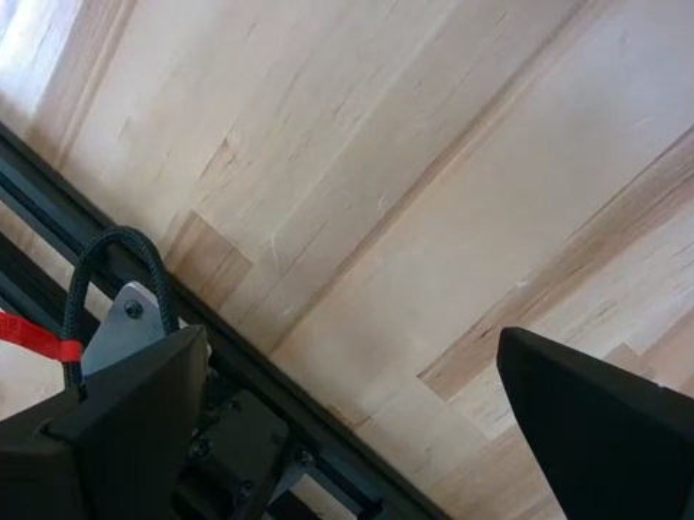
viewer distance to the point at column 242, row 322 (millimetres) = 227
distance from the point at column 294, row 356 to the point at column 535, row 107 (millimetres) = 147
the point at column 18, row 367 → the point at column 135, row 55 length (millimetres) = 204
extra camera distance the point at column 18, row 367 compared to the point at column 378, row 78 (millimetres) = 89
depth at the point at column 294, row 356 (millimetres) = 226
